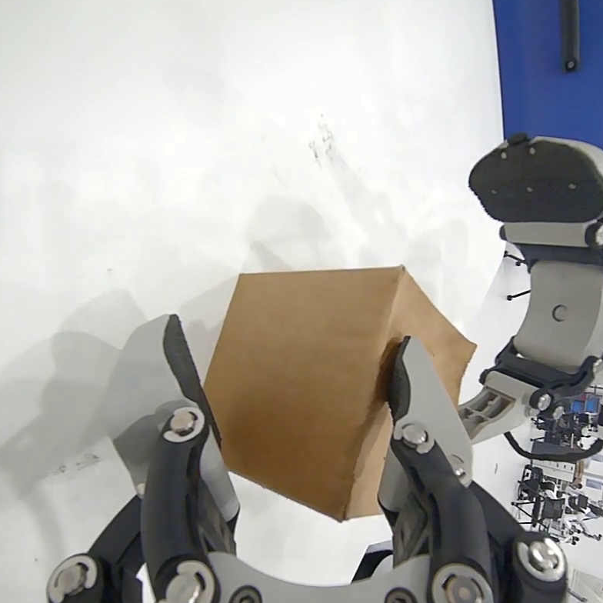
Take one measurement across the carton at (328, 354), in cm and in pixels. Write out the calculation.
Physical span ≈ 9.0 cm
Endpoints: (243, 477), (390, 267)
Span in pixels = √((390 − 243)² + (477 − 267)²) = 256 px
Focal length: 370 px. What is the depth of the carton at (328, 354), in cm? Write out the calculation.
Depth = focal length × physical span ÷ span in pixels = 370 × 9.0 ÷ 256 = 13.0 cm
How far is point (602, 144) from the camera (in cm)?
48.0
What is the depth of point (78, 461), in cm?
11.9
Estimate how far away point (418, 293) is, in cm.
13.2
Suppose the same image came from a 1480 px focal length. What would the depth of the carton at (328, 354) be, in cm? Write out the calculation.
Depth = focal length × physical span ÷ span in pixels = 1480 × 9.0 ÷ 256 = 52.0 cm
